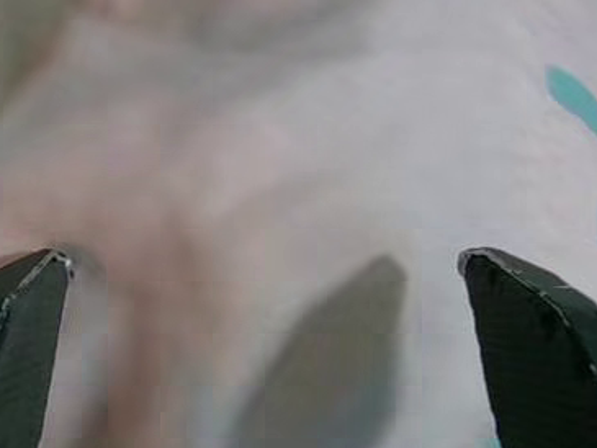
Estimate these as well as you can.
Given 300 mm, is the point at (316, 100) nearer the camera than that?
Yes
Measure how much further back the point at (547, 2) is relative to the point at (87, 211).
Around 84 mm, I think.
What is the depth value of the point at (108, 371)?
Close to 111 mm.
